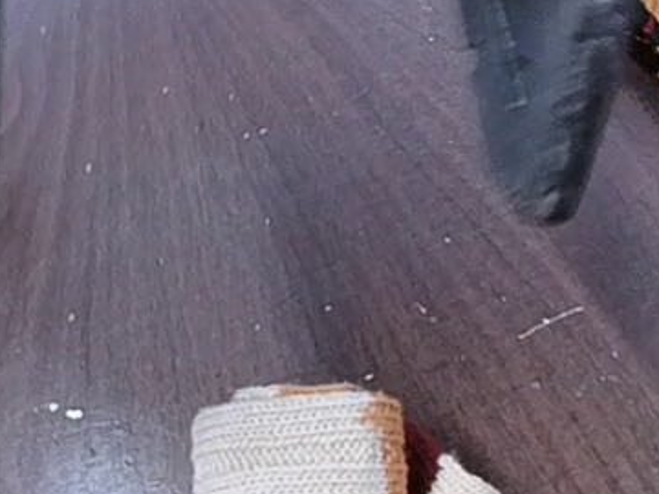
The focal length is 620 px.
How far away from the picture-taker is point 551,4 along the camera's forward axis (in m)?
0.080

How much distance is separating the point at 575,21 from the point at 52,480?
0.457 ft

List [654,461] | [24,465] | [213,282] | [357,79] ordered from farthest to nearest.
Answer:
[357,79]
[213,282]
[24,465]
[654,461]

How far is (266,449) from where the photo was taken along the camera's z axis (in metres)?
0.089

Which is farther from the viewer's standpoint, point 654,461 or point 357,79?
point 357,79

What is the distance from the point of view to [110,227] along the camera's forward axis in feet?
0.607

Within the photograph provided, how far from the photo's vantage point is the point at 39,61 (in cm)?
28.8

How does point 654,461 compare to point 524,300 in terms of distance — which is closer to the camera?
point 654,461

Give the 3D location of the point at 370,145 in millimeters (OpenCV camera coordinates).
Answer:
(13, -32, 191)

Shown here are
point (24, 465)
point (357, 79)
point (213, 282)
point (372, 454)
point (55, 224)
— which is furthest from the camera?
point (357, 79)

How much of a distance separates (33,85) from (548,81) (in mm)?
260

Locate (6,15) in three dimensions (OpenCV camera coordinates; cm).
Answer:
(-21.2, -16.0, 35.8)

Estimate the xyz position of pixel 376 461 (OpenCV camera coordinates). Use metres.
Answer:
(0.007, 0.032, 0.089)

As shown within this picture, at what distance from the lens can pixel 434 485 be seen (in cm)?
10.6

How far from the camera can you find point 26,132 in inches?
9.38

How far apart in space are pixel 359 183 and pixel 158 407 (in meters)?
0.085

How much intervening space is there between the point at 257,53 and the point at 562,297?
6.28 inches

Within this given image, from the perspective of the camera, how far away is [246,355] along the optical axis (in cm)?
14.5

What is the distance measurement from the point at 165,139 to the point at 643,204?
156mm

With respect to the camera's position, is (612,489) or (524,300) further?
(524,300)

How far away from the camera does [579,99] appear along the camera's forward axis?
0.076 meters

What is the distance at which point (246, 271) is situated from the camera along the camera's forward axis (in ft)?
0.535

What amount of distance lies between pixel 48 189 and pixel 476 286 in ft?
0.493
